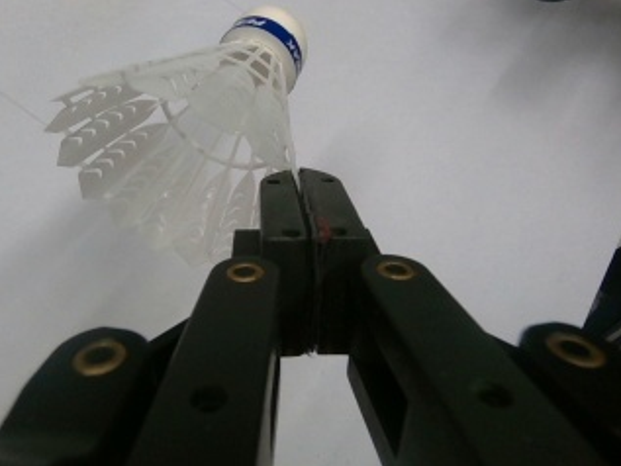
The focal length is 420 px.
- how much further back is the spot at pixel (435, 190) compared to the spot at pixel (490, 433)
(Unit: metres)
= 0.182
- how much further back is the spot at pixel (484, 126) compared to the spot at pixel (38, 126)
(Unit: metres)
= 0.055
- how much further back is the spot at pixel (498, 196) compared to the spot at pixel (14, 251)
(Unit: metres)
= 0.062
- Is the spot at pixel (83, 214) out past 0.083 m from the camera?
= Yes.
